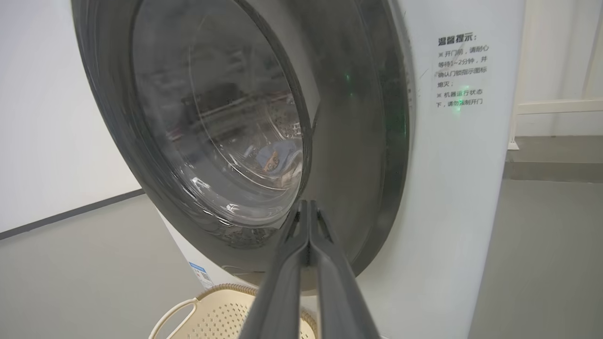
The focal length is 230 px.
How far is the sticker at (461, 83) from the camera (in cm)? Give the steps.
Real size: about 4.8 cm
Endpoints: (460, 112), (463, 32)
Size in the image = sqrt((463 - 460)^2 + (112 - 32)^2) = 80 px
Distance from the camera = focal length * real size / size in the image = 230 * 4.8 / 80 = 13.8 cm
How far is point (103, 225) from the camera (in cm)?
113.7
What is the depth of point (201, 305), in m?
0.445
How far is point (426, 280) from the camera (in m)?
0.226
